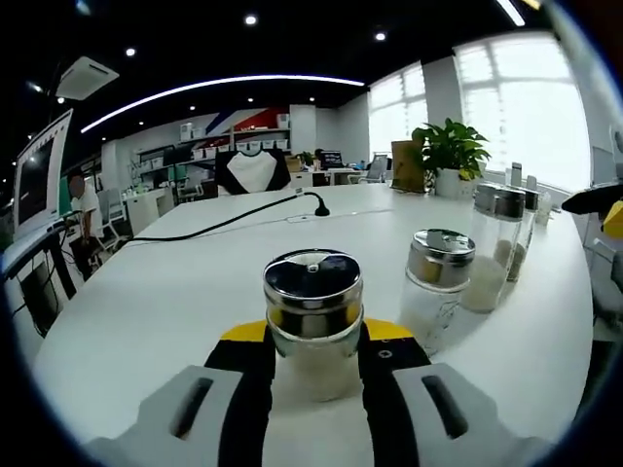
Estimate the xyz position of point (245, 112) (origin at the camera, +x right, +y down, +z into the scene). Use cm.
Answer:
(-186.8, -305.8, 438.8)

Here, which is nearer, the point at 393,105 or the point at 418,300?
the point at 418,300

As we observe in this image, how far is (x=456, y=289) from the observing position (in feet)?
0.313

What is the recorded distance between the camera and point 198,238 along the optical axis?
376 mm

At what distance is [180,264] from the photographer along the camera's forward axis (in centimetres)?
27.0

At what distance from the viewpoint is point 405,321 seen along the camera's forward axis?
0.392 ft

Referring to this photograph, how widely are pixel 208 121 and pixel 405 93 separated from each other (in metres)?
4.583

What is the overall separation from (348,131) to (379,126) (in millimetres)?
1363

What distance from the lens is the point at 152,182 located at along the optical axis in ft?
12.740

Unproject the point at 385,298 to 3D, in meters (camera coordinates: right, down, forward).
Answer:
(0.069, 0.069, 0.194)

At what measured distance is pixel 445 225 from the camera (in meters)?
0.405

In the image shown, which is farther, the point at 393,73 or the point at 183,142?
the point at 183,142

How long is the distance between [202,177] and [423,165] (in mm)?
4917

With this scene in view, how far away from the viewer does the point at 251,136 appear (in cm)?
445.8

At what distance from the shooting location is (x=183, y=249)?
0.323m

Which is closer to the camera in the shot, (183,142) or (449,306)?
(449,306)

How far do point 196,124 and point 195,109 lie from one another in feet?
1.360

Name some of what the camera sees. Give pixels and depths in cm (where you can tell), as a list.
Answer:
- potted plant (450, 151): 68.3 cm
- small glass seasoning bottle (313, 336)
- white table (146, 302)
- black cable (235, 218)
